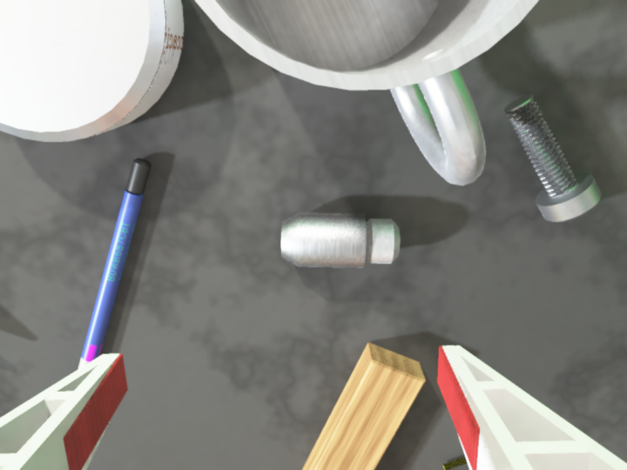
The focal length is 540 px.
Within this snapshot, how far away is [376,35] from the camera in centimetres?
20.4

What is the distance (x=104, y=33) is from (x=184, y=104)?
0.05 metres

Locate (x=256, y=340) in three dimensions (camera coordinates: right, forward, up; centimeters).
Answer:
(-2.6, 24.7, -4.9)

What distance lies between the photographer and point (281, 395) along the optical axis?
0.839 ft

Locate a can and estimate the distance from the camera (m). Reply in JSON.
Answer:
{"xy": [84, 63], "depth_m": 0.177}

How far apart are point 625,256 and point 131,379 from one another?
23.0cm

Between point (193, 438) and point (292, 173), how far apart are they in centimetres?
14.0

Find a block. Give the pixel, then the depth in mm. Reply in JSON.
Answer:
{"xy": [367, 412], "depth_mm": 239}

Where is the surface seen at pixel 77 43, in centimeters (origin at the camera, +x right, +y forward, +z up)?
(-7.7, 17.5, 6.2)

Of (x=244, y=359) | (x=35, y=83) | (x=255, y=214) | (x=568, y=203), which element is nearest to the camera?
(x=35, y=83)

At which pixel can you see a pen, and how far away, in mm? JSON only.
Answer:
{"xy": [116, 259], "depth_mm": 227}

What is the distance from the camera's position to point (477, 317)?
24.4 centimetres

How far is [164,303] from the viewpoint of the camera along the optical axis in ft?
0.79

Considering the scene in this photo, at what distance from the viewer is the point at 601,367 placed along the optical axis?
252 millimetres

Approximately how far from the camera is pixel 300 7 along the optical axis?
0.658 ft

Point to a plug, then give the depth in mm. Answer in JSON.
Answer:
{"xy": [339, 240], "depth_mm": 210}

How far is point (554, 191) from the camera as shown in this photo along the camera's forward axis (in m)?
0.21

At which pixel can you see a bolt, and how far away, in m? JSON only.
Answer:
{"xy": [551, 165], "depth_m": 0.206}

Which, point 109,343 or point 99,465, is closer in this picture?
point 109,343

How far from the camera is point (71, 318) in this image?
24.4 centimetres

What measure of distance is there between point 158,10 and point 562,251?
0.19 metres

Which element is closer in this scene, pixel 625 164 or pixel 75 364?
pixel 625 164
